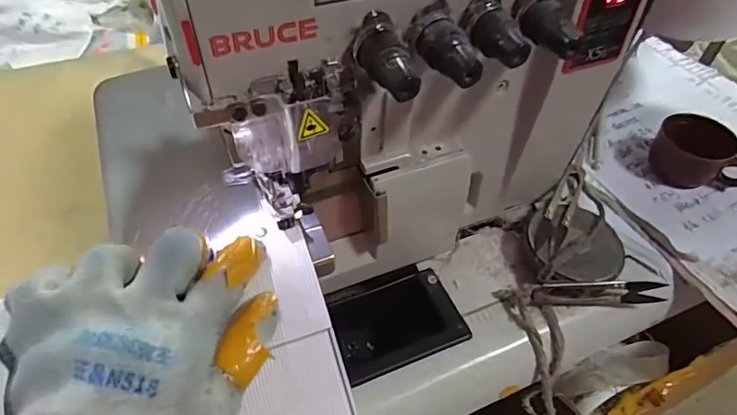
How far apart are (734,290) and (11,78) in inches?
28.36

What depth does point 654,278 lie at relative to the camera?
39.1cm

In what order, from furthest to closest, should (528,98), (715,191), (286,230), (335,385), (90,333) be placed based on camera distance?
(715,191)
(528,98)
(286,230)
(335,385)
(90,333)

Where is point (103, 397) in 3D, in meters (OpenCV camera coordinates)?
(-0.096, 0.069, 0.175)

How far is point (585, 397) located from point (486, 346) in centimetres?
59.1

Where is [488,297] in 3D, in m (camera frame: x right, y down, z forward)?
(0.094, 0.071, 0.378)

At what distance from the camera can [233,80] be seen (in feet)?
0.78

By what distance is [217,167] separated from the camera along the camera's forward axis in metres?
0.31

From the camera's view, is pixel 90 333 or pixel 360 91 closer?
pixel 90 333

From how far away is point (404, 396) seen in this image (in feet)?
1.11

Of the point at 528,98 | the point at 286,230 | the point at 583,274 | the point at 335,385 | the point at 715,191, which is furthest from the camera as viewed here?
the point at 715,191

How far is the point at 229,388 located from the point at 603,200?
36.8 centimetres

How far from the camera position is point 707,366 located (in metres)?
0.60

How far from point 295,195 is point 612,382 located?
782mm

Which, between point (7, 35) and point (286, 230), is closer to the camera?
point (286, 230)

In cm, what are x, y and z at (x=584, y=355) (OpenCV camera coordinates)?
(37.6, 25.7, 83.7)

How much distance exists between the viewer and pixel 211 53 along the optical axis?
0.725 ft

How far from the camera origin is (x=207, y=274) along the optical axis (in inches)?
8.96

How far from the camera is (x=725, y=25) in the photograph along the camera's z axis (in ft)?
1.47

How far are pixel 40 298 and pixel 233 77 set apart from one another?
12.6 centimetres

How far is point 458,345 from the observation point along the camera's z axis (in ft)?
1.14

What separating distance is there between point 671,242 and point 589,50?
0.19 m

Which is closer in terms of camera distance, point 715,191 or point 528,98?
point 528,98
